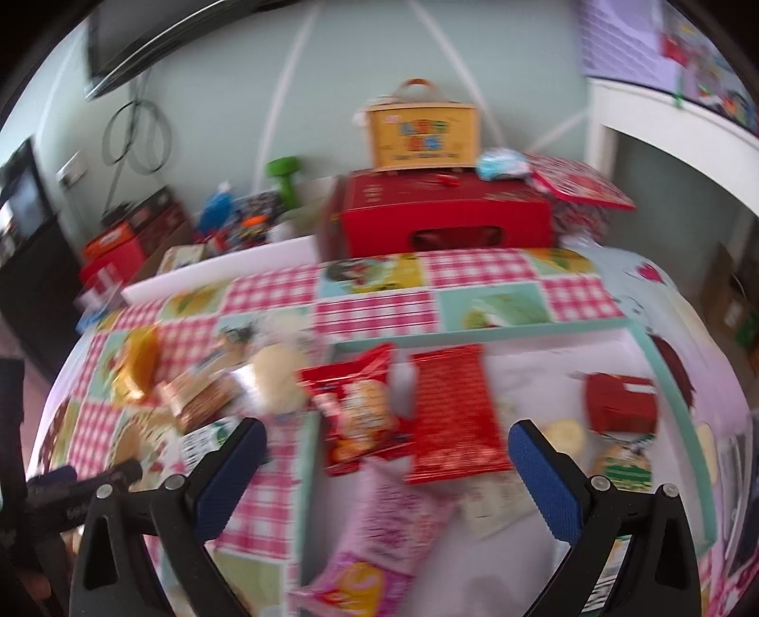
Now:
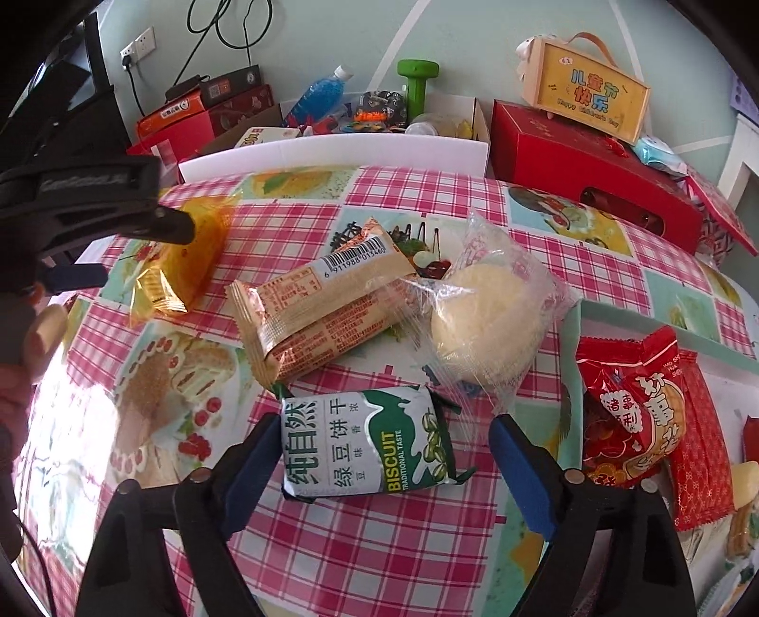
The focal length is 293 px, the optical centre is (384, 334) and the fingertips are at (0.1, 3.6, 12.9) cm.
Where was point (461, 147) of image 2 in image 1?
[294, 246]
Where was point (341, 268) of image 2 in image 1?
[202, 369]
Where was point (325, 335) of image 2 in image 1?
[200, 403]
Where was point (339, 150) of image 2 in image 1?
[219, 270]
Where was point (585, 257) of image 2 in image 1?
[374, 304]
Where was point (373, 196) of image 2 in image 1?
[236, 304]
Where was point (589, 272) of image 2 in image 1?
[376, 314]
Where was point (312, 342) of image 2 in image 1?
[195, 407]
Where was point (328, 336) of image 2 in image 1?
[202, 404]
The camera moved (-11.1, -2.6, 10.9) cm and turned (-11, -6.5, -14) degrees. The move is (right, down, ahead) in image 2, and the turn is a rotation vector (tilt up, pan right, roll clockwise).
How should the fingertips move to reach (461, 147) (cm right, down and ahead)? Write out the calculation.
Same point in image 1: (294, 246)
Lens distortion: too large to triangulate
Depth by eye ≈ 22.9 cm
Right of the camera ≈ 7.3 cm
Down from the camera ≈ -17.7 cm
From the fingertips = (right, down, depth) − fingertips = (7.3, -17.7, 22.9) − (0.1, 3.6, 12.9) = (7.2, -21.3, 10.0) cm
Would the fingertips close on that exact spot? no
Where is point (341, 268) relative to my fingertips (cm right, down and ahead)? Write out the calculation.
Same point in image 1: (202, 369)
Lens distortion: too large to triangulate
Depth by eye ≈ 12.9 cm
Right of the camera = (x − centre x) × depth ÷ focal length = (341 − 384) × 12.9 ÷ 293 = -1.9 cm
Down from the camera = (y − centre y) × depth ÷ focal length = (268 − 334) × 12.9 ÷ 293 = -2.9 cm
From the fingertips = (right, down, depth) − fingertips = (-1.9, -2.9, 12.9) − (0.1, 3.6, 12.9) = (-2.0, -6.5, 0.0) cm
Would the fingertips close on that exact spot? no
